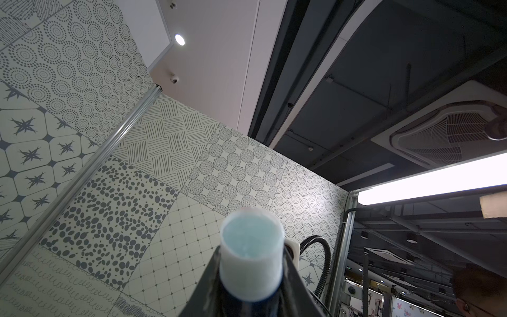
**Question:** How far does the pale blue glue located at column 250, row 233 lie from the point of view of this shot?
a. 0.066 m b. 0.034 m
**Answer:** a. 0.066 m

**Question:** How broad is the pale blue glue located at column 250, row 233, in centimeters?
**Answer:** 1.7 cm

